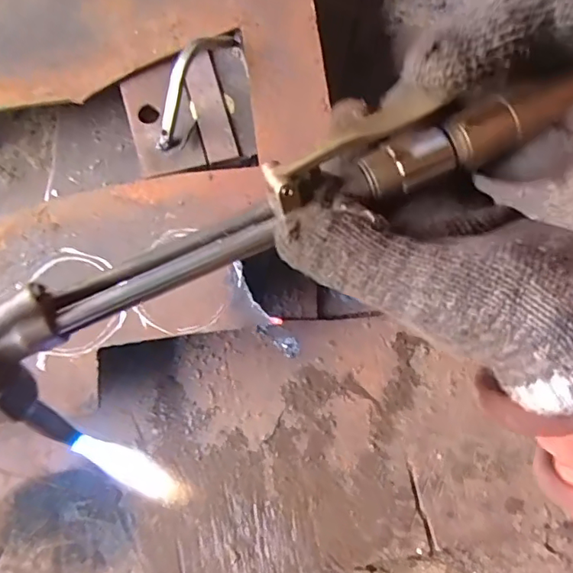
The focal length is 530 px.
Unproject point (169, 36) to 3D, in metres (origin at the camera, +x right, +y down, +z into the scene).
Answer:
(-0.110, -0.236, 0.501)

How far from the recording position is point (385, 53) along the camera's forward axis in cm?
55.9

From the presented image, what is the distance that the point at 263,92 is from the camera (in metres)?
0.49

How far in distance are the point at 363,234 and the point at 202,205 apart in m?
0.30

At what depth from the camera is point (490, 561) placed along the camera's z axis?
482mm

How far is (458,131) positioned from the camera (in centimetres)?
24.2

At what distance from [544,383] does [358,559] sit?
33.0 centimetres

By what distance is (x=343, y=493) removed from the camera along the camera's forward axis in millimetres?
474

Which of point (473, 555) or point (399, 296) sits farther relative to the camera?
point (473, 555)

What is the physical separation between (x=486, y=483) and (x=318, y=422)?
0.16 meters

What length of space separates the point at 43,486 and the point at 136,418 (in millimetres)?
98

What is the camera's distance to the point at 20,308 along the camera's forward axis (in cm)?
21.0

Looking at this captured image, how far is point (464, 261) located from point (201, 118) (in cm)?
36.8

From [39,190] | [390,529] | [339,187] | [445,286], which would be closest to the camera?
[445,286]

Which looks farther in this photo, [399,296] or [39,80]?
[39,80]

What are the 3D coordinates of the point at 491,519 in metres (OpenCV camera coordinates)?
(0.180, 0.204, 0.464)

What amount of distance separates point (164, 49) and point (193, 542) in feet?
1.48

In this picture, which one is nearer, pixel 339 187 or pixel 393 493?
pixel 339 187

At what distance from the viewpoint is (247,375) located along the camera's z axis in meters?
0.50

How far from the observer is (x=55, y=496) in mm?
469

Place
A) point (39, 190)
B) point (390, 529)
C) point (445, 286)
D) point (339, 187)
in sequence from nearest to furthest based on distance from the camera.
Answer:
point (445, 286)
point (339, 187)
point (390, 529)
point (39, 190)

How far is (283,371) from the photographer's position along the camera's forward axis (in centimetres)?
50.0

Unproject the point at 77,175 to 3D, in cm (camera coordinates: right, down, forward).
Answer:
(-21.3, -11.3, 53.9)
